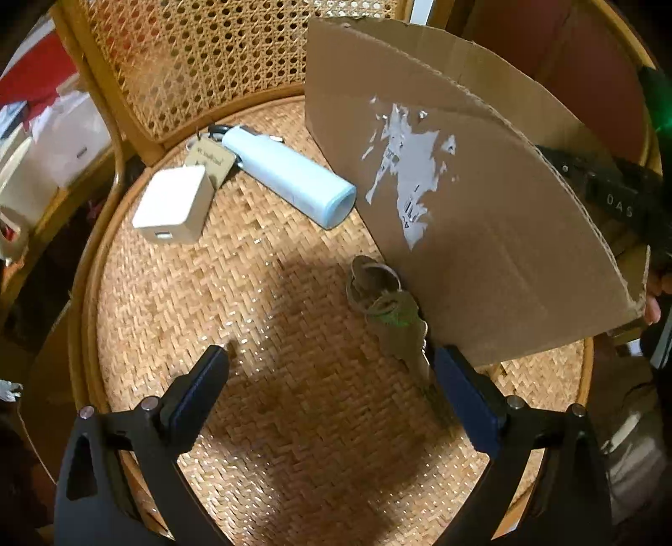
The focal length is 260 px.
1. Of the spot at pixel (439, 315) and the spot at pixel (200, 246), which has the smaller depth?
Checking the spot at pixel (439, 315) against the spot at pixel (200, 246), the one with less depth is the spot at pixel (439, 315).
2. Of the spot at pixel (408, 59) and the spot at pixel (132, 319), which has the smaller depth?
Checking the spot at pixel (408, 59) against the spot at pixel (132, 319), the one with less depth is the spot at pixel (408, 59).
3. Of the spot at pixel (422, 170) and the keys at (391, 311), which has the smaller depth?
Checking the spot at pixel (422, 170) against the keys at (391, 311), the one with less depth is the spot at pixel (422, 170).
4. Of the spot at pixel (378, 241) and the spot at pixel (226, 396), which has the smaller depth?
Checking the spot at pixel (378, 241) against the spot at pixel (226, 396), the one with less depth is the spot at pixel (226, 396).
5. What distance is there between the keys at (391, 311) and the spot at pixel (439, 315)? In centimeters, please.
The distance of the keys at (391, 311) from the spot at pixel (439, 315) is about 2.6 centimetres.
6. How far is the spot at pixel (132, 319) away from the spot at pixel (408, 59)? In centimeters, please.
The spot at pixel (408, 59) lies at a distance from the spot at pixel (132, 319) of about 20.1 centimetres.
